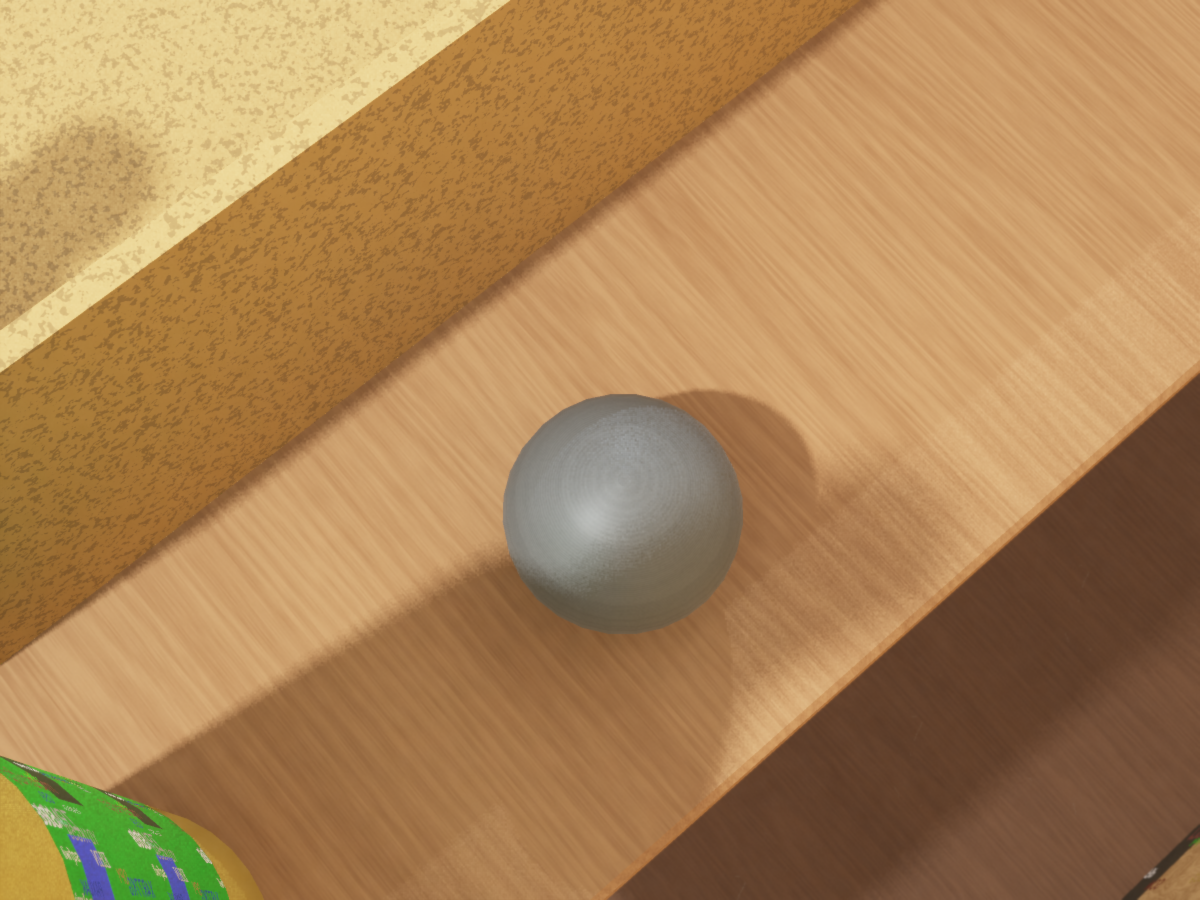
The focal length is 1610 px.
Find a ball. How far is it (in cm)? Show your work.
Location: (622, 514)
Edges: (503, 514), (742, 514)
Size in the image = 742 - 503 = 239 px
True size ≈ 5.5 cm
Depth = focal length * true size / size in the image = 1610 * 5.5 / 239 = 37.1 cm
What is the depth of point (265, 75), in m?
0.445
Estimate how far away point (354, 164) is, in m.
0.326
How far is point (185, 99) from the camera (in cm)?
44.3
